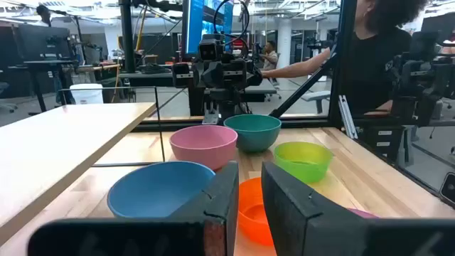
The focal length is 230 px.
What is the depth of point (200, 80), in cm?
51.2
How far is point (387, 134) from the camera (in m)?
0.785
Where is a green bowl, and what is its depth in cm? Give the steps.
Location: (302, 157)
Edges: (275, 148), (327, 170)
Span in the image = √((327 − 275)² + (170 − 148)²) = 56 px
Real span ≈ 12.1 cm
Distance = focal length × real span ÷ span in the image = 230 × 12.1 ÷ 56 = 49.7 cm
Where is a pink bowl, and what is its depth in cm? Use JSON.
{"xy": [197, 150], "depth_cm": 44.2}
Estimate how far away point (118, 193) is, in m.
0.324
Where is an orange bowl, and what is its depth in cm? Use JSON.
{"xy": [253, 224], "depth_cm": 29.4}
